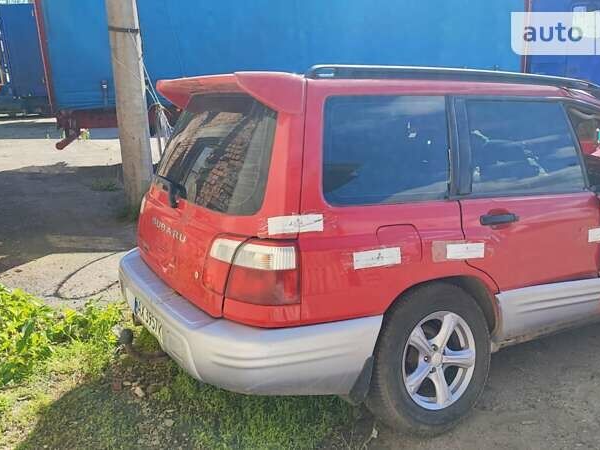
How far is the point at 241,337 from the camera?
89.4 inches

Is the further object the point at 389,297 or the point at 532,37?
the point at 532,37

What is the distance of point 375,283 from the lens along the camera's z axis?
2430mm

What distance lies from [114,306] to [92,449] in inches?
60.9

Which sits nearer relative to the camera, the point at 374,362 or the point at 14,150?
the point at 374,362

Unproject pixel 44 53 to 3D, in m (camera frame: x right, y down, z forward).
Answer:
(-4.05, -2.72, 8.70)

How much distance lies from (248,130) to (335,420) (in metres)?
1.53

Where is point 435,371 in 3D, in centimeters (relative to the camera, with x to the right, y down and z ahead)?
(67, 73, 273)

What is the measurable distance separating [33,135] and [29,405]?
13752 millimetres

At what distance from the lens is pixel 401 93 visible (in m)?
2.60

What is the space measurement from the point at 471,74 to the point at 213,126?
136 centimetres

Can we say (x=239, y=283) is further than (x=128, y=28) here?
No

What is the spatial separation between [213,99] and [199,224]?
2.29 ft

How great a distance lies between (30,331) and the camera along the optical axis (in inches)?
136

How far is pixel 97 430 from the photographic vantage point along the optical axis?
2.76 m

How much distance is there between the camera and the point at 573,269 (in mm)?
3086

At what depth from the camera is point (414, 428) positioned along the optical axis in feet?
8.69

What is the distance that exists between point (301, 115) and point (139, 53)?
14.2 feet

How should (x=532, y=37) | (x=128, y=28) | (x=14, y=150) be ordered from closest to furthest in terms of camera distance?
(x=128, y=28) < (x=532, y=37) < (x=14, y=150)

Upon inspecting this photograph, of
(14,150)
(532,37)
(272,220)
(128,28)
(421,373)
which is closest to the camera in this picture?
(272,220)

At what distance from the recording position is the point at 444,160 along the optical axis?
8.89 ft

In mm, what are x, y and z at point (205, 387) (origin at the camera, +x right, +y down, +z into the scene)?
(-519, 893, 3016)

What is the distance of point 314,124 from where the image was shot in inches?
92.8
